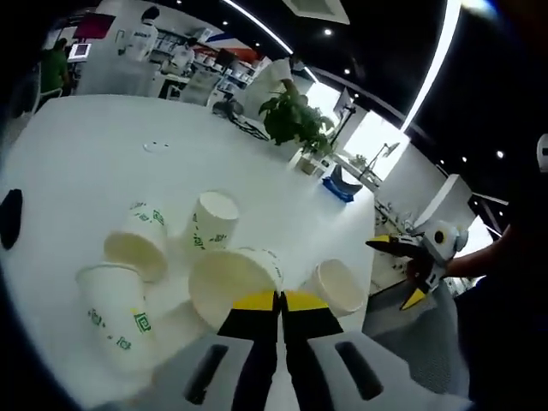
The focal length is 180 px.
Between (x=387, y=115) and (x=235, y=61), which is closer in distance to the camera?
(x=235, y=61)

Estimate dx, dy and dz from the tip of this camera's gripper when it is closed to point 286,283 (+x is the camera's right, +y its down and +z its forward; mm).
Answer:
(16, 73, 142)

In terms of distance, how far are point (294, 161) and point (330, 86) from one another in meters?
5.70

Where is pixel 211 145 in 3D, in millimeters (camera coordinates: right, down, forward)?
(-212, -188, 527)

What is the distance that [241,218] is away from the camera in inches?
13.26

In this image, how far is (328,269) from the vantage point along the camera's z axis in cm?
20.2

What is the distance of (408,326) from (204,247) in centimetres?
39.5

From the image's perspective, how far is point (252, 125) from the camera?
3.555ft

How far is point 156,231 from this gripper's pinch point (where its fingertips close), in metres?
0.12

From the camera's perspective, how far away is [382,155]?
275.9cm

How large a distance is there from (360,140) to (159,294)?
5.82 m

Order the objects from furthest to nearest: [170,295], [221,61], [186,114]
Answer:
[221,61], [186,114], [170,295]

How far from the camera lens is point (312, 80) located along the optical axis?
16.707 feet

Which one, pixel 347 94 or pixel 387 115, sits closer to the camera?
pixel 347 94

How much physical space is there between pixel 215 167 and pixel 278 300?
40.0 cm

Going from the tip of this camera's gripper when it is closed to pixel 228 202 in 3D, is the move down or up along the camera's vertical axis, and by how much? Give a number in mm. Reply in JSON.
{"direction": "up", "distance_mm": 54}

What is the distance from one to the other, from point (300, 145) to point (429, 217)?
4.71 meters

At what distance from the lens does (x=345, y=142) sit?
512.2 centimetres

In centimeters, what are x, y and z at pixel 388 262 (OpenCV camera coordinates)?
(193.6, 100.2, 264.5)

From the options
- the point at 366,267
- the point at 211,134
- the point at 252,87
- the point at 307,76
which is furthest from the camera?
the point at 307,76

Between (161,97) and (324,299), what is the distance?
117.10 inches

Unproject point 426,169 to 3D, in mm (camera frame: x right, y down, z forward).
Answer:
(4512, -1097, 4040)

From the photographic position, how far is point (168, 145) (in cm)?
39.7

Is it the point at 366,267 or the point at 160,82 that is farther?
the point at 160,82

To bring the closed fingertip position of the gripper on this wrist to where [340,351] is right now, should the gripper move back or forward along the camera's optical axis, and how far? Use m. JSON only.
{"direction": "back", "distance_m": 0.076}

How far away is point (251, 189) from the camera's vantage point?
0.45 meters

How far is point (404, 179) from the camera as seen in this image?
4413mm
